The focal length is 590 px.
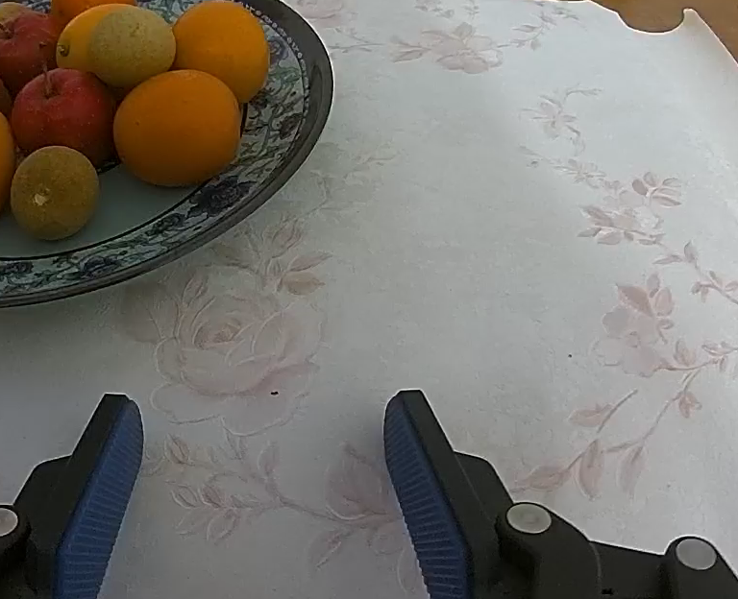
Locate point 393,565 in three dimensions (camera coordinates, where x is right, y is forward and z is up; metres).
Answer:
(0.007, 0.113, -0.054)

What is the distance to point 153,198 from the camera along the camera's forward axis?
152mm

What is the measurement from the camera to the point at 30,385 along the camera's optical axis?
4.80 inches

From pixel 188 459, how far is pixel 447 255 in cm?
8.5

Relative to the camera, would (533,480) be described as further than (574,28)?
No

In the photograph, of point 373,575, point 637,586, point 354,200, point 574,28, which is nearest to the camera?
point 637,586

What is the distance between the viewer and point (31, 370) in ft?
0.407

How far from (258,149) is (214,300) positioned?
0.158 ft

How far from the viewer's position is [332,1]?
24.3 centimetres

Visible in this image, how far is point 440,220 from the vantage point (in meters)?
0.168

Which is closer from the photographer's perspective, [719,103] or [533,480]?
[533,480]

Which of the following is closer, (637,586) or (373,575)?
(637,586)

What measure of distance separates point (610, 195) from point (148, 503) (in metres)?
0.161

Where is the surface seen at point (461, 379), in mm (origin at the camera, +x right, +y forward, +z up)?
(22, 139, -19)

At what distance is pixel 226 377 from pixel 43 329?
48 mm

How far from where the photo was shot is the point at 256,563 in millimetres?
109

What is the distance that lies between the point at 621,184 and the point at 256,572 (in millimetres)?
161

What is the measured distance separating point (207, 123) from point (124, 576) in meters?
0.107

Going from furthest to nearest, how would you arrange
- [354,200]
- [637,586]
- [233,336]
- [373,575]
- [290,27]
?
[290,27]
[354,200]
[233,336]
[373,575]
[637,586]

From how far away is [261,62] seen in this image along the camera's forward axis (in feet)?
0.530

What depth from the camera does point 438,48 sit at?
0.226 metres

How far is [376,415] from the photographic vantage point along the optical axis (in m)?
0.132

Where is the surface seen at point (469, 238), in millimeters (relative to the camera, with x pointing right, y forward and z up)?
(28, 165, 17)
